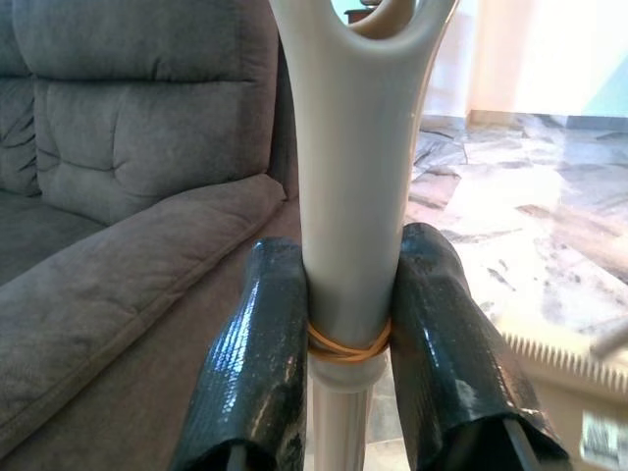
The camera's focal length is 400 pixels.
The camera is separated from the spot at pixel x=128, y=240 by 62.4 centimeters.
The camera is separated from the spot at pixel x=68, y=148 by 96.2 centimeters.
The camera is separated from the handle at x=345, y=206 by 7.1 centimeters.
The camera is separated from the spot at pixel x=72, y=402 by 47.9 centimeters.
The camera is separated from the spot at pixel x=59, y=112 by 96.4 centimeters.
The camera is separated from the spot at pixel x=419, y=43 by 6.0 centimeters.
